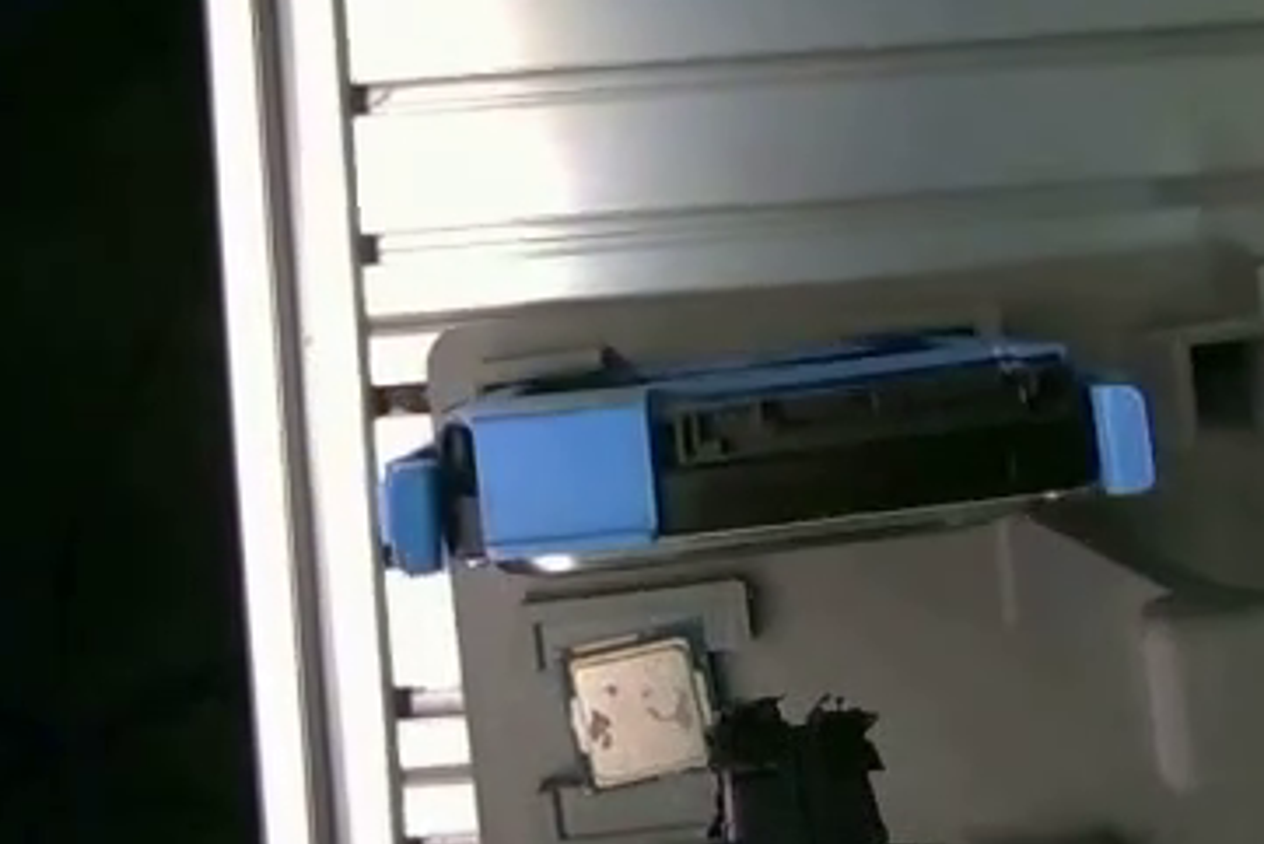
Prompt: Width of the processor chip greater than 2.4 inches?
(A) No
(B) Yes
Response: (A) No

